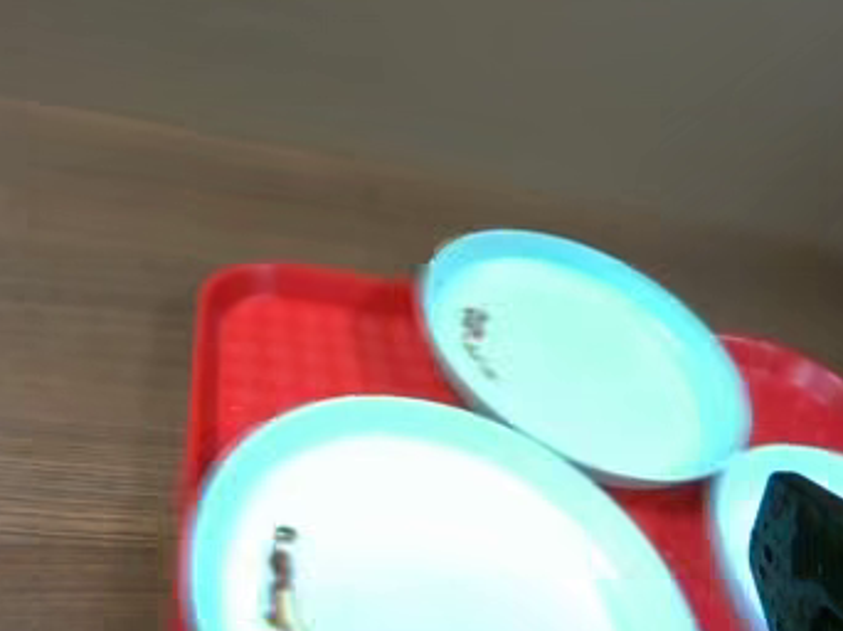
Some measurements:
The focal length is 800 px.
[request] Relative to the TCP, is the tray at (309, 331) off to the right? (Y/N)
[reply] N
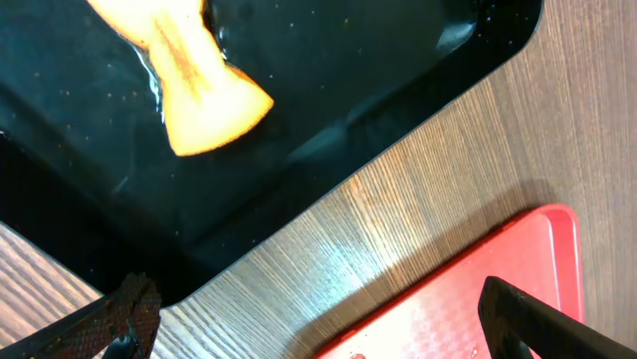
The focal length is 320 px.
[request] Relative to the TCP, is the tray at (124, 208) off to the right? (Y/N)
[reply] N
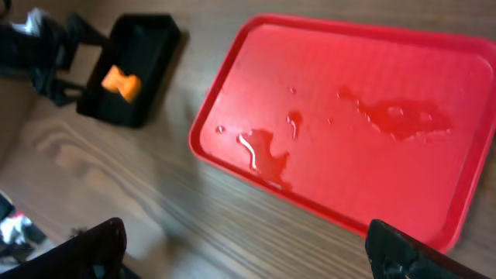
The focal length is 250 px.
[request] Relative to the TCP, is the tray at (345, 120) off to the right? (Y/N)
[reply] Y
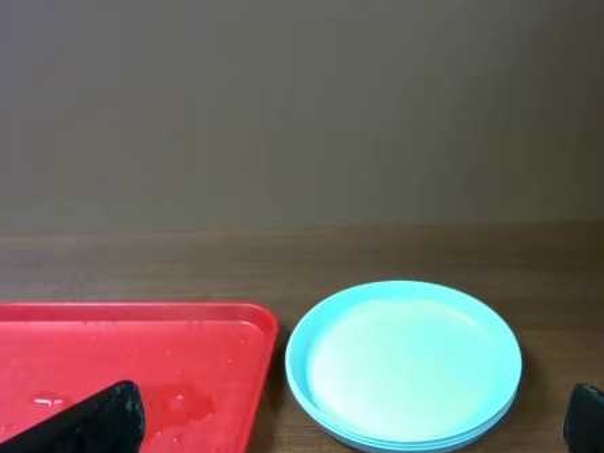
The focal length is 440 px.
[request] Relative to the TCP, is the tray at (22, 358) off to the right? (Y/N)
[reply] N
